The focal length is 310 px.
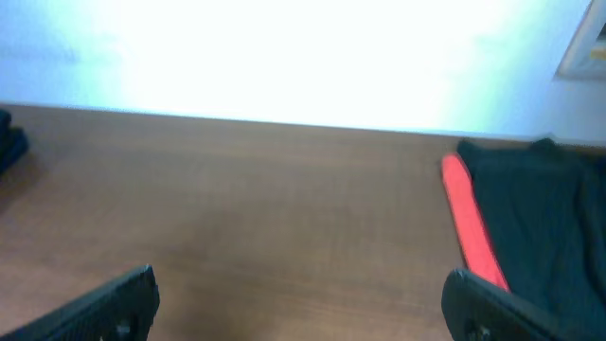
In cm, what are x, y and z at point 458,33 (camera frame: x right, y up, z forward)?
(27.9, 23.9, 53.5)

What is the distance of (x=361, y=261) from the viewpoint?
0.396 metres

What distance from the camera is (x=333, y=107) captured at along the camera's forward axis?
653mm

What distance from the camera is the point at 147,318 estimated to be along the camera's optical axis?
89 millimetres

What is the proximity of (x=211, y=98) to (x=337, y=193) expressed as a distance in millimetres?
372

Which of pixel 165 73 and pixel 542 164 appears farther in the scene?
pixel 165 73

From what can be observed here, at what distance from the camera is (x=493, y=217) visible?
0.439m

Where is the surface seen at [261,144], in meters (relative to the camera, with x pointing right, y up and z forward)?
(-0.078, 0.051, 0.625)

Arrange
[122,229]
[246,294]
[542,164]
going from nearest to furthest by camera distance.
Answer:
1. [246,294]
2. [122,229]
3. [542,164]

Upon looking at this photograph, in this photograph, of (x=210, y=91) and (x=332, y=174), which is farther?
(x=210, y=91)

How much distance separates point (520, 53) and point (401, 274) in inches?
17.89

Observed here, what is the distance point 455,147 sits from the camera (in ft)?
1.998

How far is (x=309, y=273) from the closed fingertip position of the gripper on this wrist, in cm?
30.4

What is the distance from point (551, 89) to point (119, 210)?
783mm

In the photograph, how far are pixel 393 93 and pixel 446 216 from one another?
0.275 meters

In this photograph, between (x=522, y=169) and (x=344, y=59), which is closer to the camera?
(x=522, y=169)

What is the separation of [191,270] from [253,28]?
0.446 metres

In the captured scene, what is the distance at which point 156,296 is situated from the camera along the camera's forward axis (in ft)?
0.317

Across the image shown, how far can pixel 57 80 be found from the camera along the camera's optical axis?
2.354 feet

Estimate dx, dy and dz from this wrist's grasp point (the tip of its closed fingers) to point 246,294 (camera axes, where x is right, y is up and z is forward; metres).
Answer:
(-0.063, -0.112, 0.267)

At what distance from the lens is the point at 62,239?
432mm

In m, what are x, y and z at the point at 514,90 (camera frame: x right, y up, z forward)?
(0.406, 0.149, 0.576)

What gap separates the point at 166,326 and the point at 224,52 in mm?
500

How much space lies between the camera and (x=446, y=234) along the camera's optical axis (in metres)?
0.430

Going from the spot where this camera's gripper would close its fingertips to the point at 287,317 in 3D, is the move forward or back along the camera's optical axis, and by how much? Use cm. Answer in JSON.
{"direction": "forward", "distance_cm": 24.3}

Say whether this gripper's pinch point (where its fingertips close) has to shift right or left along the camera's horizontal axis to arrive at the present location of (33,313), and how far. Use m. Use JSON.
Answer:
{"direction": "left", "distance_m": 0.302}

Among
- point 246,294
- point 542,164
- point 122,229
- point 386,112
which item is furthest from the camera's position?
point 386,112
